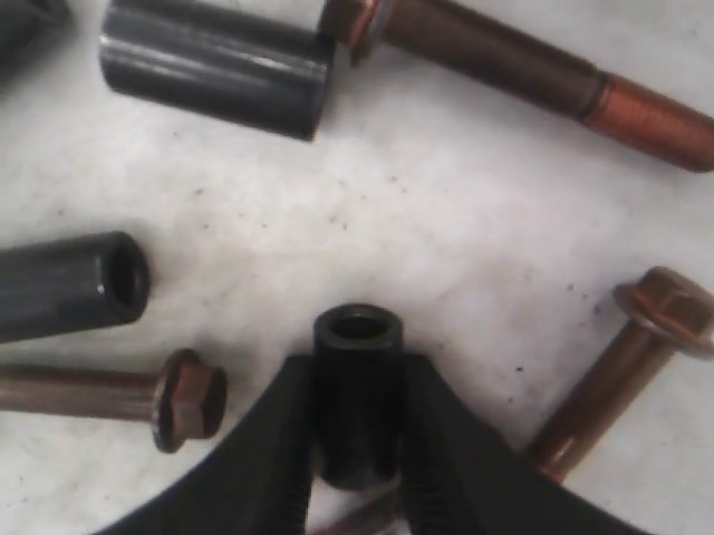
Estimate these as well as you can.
pixel (37, 507) depth from viewpoint - 5.2 inches
measured depth of pixel (642, 406) - 4.8 inches
pixel (531, 219) camera distance - 4.2 inches
camera-to-pixel (247, 103) distance - 3.4 inches
direct distance pixel (158, 83)–pixel (37, 507) - 4.3 inches
pixel (158, 83) depth - 3.3 inches
pixel (532, 101) depth value - 3.7 inches
